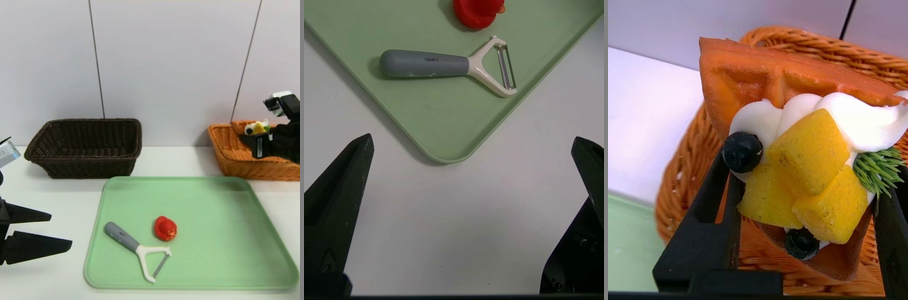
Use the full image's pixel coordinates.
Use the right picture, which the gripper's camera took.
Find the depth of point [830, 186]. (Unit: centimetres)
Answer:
8.2 cm
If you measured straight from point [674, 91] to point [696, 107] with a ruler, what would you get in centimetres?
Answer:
3.5 cm
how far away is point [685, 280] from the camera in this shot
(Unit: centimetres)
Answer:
7.0 cm
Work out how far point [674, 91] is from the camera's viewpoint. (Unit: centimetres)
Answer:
31.4 cm
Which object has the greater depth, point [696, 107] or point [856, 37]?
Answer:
point [696, 107]
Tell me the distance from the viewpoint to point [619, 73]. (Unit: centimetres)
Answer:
32.6 cm
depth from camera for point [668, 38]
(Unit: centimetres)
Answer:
30.5 cm
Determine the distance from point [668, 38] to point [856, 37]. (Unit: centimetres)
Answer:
20.0 cm
